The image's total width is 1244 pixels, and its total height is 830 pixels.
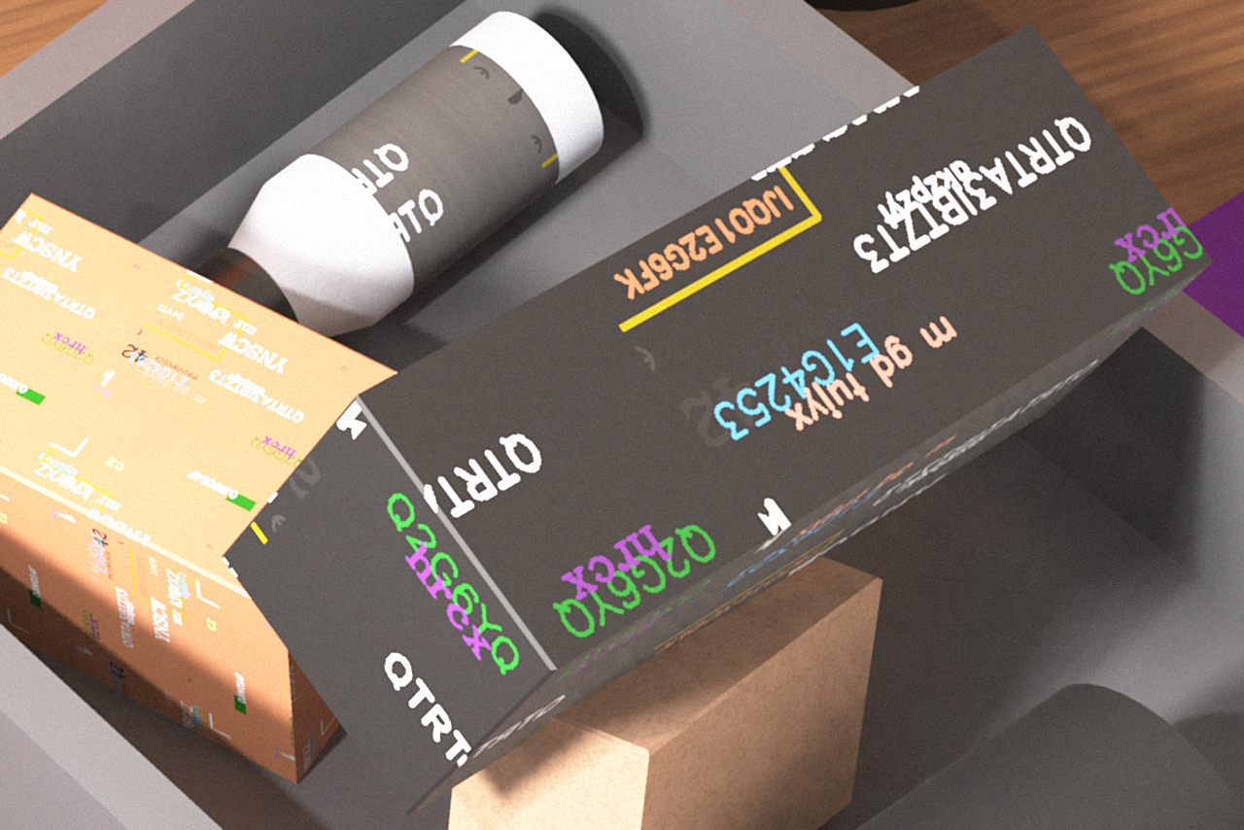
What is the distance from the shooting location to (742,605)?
98.9 cm

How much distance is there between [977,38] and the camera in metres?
1.18

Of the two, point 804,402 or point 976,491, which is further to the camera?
point 976,491

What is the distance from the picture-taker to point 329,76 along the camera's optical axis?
3.762 ft

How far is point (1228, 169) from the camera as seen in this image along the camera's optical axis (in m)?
1.15

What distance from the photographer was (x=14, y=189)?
1.07 m

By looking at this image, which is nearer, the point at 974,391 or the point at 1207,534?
the point at 974,391

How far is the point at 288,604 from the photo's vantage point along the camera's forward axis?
0.93 metres

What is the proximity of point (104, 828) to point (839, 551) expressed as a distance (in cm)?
20.4

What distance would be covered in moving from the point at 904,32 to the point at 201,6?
194 mm

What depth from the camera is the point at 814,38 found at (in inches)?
42.37

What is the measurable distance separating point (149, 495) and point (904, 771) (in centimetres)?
18.4

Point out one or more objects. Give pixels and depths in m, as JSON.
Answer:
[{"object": "bottle", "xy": [414, 180], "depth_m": 1.091}]

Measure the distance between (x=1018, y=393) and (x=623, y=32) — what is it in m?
0.20

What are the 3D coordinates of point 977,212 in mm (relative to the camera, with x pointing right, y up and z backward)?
(74, 42, -972)

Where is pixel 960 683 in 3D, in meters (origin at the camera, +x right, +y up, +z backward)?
(0.077, -0.061, -1.061)

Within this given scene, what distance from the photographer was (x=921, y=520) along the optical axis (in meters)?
1.09
